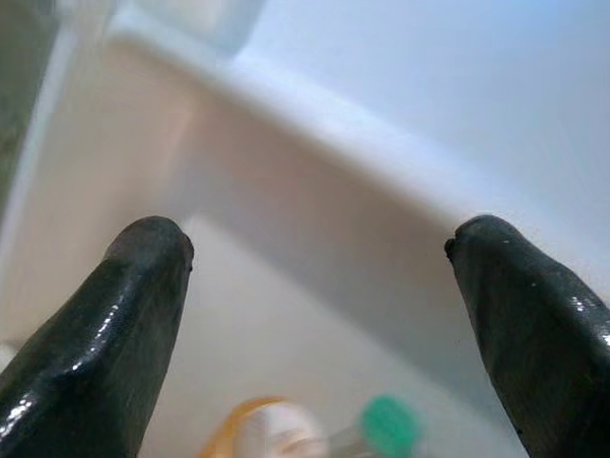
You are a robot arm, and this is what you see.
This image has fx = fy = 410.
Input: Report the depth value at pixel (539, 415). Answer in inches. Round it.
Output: Approx. 3 in.
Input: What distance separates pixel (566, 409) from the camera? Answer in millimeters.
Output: Approx. 64 mm.
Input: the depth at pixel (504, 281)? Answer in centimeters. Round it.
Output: Approx. 8 cm.
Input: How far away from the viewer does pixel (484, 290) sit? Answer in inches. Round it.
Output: Approx. 3 in.
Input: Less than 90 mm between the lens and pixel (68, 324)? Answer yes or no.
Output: Yes.
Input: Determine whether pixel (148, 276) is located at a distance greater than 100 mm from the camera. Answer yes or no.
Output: No.
